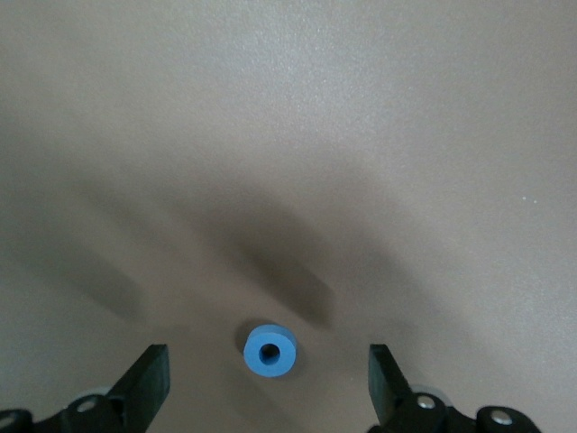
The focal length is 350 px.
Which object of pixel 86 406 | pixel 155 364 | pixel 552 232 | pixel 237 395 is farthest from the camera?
pixel 237 395

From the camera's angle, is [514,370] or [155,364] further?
[514,370]

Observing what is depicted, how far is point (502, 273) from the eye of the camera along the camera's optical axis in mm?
163

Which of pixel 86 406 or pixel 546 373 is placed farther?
pixel 546 373

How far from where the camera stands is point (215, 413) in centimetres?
18.3

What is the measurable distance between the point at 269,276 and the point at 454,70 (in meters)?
0.121

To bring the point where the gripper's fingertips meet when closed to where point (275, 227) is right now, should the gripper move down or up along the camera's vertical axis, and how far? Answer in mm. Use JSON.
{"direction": "up", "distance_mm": 59}

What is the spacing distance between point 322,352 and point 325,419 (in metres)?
0.039

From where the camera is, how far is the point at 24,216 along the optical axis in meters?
0.163

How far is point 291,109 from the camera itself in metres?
0.150

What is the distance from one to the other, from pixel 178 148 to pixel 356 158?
7.9 centimetres

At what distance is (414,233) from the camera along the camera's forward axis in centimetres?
16.0

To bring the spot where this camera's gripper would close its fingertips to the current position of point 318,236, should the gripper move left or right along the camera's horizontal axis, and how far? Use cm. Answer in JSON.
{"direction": "right", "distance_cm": 2.3}

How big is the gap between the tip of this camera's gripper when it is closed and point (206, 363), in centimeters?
3.6

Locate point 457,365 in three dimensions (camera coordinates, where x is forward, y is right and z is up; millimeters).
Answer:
(174, 83, -73)

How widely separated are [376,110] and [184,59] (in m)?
0.084

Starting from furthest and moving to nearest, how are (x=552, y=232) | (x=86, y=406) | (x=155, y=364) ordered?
(x=552, y=232), (x=155, y=364), (x=86, y=406)

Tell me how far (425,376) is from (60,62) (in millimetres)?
223

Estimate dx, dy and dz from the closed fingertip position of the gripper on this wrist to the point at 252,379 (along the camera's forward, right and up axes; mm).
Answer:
(14, -9, -19)

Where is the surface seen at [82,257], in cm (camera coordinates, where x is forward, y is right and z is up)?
(16.6, -10.0, -1.8)

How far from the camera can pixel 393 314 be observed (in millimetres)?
168

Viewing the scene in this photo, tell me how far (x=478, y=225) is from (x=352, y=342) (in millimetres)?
81

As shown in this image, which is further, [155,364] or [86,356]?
[86,356]

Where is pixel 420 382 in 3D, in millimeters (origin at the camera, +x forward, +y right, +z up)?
(176, 66, -83)

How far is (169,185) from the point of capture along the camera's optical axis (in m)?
0.158

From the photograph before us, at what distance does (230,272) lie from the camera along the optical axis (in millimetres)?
166

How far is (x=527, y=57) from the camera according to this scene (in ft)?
0.469
